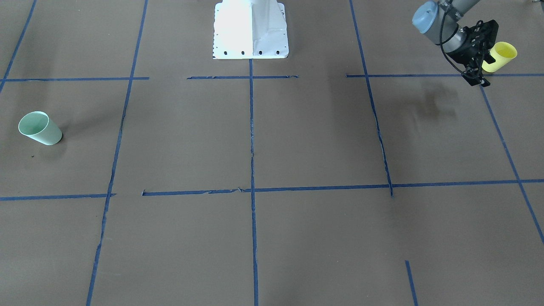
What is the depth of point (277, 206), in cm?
81.7
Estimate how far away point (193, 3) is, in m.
1.12
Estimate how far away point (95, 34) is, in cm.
104.3
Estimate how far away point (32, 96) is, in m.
0.93
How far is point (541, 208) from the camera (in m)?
0.85
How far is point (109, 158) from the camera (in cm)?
85.2
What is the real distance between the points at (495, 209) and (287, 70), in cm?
76.2
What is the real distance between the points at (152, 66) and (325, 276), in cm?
85.3
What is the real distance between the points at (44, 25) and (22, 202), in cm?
66.5
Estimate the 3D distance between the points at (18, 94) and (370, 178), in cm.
111.8
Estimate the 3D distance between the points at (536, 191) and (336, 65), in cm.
72.0
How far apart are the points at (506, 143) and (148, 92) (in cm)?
116.0
